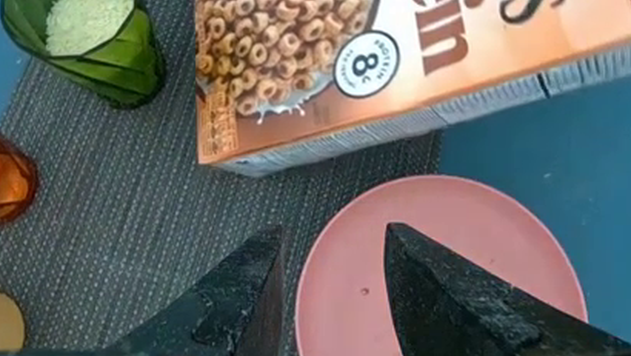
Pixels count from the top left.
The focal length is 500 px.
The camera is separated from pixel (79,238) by 37.6 cm.
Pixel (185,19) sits 42.2 cm from the camera.
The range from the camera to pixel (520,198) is 38.7 cm.
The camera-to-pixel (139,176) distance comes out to 38.8 cm.
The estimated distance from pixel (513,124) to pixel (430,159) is 7.5 cm.
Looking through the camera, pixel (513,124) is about 40.2 cm away.
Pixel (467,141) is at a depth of 39.8 cm.
